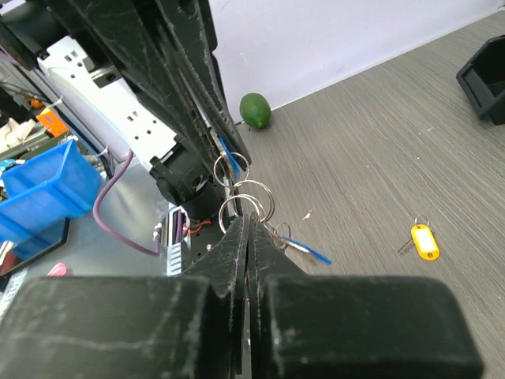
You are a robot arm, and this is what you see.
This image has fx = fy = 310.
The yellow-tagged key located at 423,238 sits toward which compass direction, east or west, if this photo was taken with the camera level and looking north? east
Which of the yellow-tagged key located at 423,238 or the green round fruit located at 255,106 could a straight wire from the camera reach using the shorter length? the yellow-tagged key
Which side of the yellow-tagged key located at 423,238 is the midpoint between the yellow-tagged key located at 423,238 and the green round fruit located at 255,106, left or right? left
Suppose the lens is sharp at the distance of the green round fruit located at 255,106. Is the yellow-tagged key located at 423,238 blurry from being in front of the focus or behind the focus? in front of the focus
